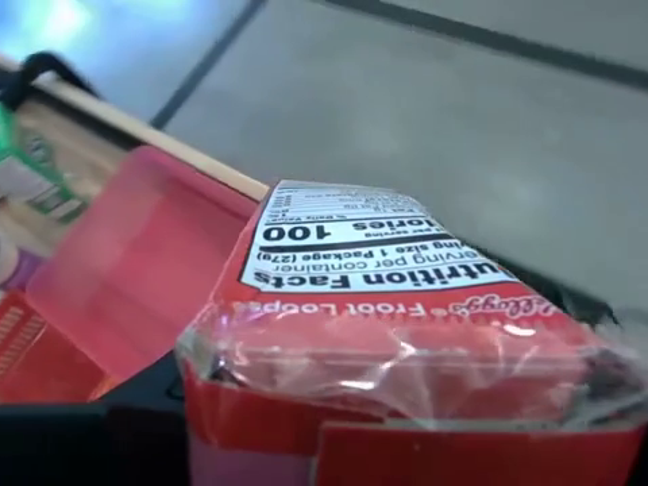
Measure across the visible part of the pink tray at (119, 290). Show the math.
Physical size ≈ 19.5 cm
Edges: (77, 346), (207, 177)
Apparent size = √((207 - 77)² + (346 - 177)²) = 213 px
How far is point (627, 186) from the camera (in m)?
1.157
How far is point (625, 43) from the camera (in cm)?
132.7
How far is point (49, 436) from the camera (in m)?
0.033
